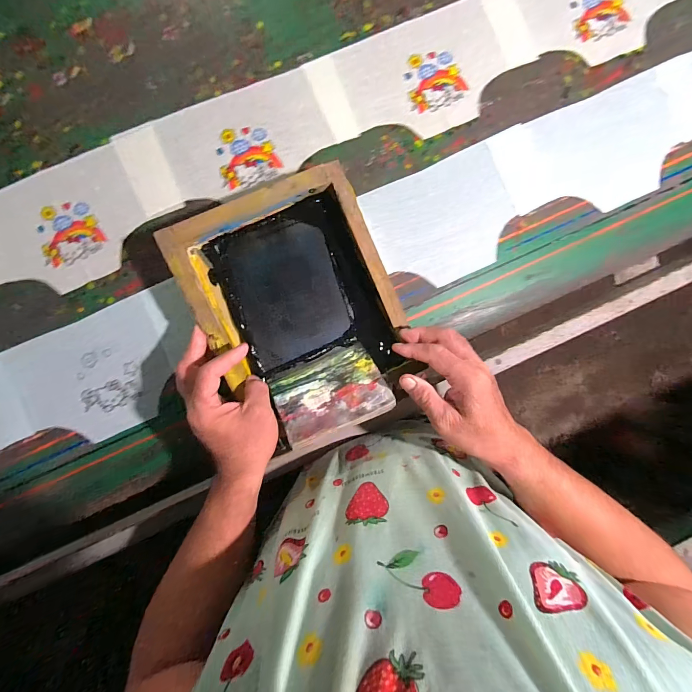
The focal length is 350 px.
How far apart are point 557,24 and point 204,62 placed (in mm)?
480

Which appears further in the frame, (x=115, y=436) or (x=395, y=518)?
(x=115, y=436)

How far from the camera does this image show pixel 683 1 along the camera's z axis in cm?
48.4

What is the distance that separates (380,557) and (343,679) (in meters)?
0.090

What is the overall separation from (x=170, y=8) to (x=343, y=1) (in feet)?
0.748

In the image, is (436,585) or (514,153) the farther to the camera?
(514,153)

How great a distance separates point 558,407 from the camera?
151.2 cm

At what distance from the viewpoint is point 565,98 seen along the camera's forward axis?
0.470m

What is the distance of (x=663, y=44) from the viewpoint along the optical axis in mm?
475

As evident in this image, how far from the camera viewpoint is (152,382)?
1.481ft

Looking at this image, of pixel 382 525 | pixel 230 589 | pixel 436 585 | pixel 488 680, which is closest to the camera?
pixel 488 680

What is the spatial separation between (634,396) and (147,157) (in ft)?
6.085

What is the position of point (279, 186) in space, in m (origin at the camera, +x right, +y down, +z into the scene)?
(-0.076, -0.182, 0.396)

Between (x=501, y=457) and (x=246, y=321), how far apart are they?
32.8 centimetres

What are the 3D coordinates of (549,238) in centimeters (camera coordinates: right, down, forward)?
(27.9, -14.7, 47.4)

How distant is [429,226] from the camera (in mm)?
474

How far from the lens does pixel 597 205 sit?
478mm

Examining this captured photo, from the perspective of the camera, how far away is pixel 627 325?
1.497 metres

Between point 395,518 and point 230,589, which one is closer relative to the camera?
point 395,518

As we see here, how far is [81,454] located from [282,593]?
0.337 meters

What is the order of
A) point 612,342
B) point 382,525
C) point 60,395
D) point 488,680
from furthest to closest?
point 612,342, point 60,395, point 382,525, point 488,680

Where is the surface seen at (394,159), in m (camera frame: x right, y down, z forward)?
(0.065, -0.251, 0.466)

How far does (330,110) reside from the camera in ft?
1.506
